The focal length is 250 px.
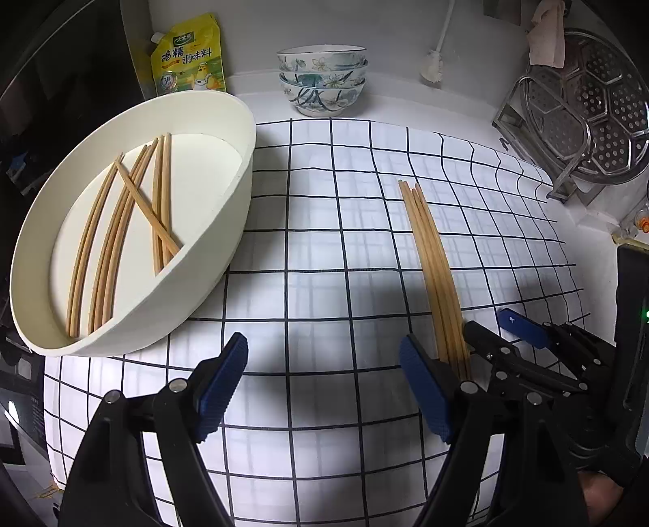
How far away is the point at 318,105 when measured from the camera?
26.7 cm

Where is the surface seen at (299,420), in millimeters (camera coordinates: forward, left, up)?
(146, 17, -100)

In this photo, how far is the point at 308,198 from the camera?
0.23 meters

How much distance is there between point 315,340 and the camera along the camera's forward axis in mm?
173

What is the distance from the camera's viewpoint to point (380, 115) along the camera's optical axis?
0.32 meters

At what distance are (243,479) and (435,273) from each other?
22.4 cm

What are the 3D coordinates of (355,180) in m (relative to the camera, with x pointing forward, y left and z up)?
(0.245, -0.033, 0.096)

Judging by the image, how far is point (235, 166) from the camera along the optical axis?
0.21m

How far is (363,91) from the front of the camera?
35.4 cm

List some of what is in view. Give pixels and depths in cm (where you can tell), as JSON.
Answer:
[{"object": "cream basin", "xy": [227, 227], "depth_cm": 14.0}, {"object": "checked cloth", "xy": [325, 251], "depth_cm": 20.5}, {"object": "yellow pouch", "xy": [188, 61]}, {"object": "loose chopsticks", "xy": [122, 227], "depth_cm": 17.1}]

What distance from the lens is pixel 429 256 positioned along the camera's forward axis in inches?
8.19

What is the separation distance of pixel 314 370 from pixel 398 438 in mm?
81

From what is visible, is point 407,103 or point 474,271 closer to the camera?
point 474,271

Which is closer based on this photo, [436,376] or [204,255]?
[436,376]

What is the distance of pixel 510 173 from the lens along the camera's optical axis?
0.27 meters

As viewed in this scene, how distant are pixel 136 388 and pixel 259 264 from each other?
5.89 inches

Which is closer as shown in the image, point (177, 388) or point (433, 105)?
point (177, 388)

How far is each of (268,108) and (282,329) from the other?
0.33 meters
